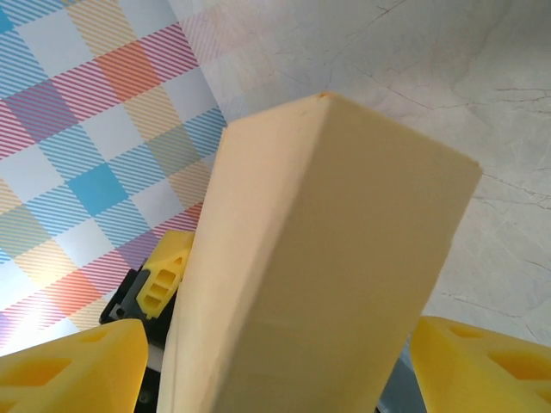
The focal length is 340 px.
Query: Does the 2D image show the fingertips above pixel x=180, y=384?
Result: Yes.
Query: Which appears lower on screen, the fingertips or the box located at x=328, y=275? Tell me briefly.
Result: In the shot, the fingertips appear lower than the box located at x=328, y=275.
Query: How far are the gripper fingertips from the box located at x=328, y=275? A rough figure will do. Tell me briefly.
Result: About 3 cm from the box located at x=328, y=275.
